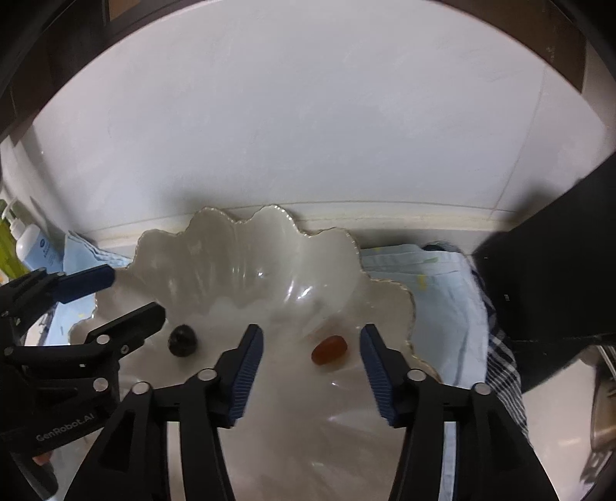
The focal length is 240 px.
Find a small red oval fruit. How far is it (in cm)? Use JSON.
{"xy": [329, 348], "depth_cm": 16.9}
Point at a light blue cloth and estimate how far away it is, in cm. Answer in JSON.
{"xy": [423, 278], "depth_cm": 18.7}
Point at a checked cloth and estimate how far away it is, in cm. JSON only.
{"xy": [500, 347], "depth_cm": 16.0}
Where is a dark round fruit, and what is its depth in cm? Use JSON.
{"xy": [183, 340], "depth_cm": 16.4}
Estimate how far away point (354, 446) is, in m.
0.12
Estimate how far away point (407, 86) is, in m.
0.12
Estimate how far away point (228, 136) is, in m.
0.15
